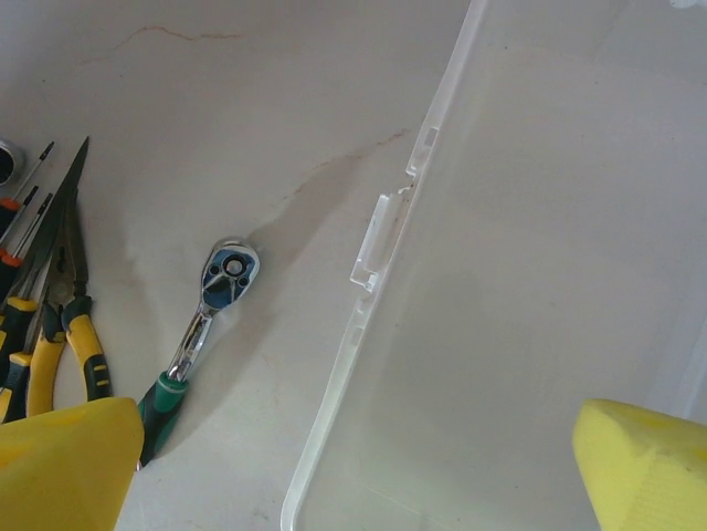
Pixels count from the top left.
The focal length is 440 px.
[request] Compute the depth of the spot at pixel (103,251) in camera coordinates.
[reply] I'd say 27.6 cm.
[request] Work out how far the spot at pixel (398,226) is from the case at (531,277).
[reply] My estimate is 7.2 cm.
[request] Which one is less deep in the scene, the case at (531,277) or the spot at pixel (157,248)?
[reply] It's the case at (531,277).
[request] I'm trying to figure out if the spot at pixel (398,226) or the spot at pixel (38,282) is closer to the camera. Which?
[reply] The closer one is the spot at pixel (398,226).
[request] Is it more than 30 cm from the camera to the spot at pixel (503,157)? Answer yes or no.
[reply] No.
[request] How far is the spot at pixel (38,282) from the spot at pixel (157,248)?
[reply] Close to 9.3 cm.
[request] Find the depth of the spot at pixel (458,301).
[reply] That's 22.2 cm.
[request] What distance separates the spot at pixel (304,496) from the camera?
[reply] Roughly 23.5 cm.
